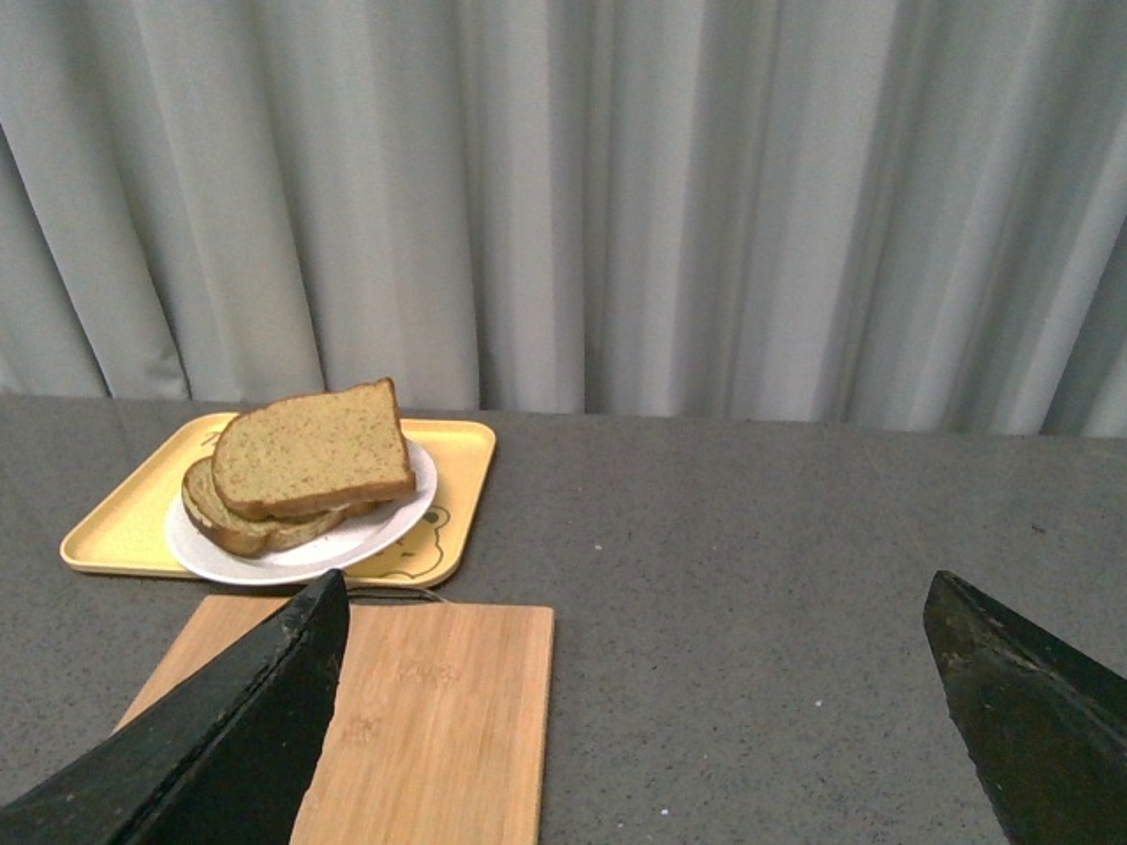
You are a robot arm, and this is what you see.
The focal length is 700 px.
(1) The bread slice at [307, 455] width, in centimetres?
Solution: 13.9 centimeters
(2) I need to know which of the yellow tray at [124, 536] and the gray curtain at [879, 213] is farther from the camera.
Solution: the gray curtain
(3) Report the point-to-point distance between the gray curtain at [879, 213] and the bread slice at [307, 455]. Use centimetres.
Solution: 54.0 centimeters
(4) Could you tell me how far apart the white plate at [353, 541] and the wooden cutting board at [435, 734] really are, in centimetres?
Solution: 18.3 centimeters
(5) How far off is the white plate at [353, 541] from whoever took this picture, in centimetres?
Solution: 51.9 centimeters
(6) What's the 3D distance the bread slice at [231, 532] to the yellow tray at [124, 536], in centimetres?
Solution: 12.7 centimeters
